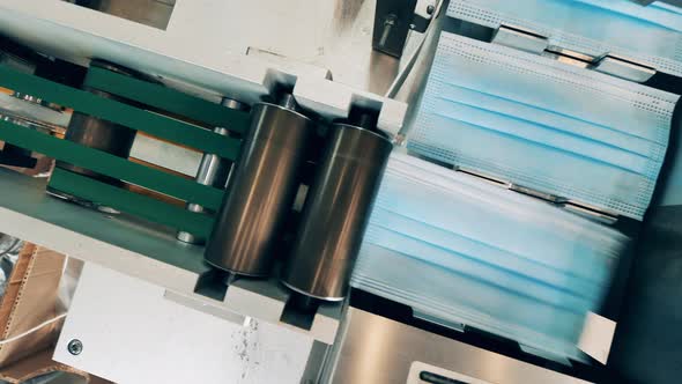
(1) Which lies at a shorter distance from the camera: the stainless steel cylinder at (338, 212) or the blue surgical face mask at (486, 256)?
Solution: The stainless steel cylinder.
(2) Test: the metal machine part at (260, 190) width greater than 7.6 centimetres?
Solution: No.
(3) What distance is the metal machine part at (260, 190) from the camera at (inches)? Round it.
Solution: 11 inches.
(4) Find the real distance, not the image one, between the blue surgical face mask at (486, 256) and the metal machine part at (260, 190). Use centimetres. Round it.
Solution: 18 centimetres.
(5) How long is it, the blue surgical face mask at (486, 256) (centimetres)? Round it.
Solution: 18 centimetres.
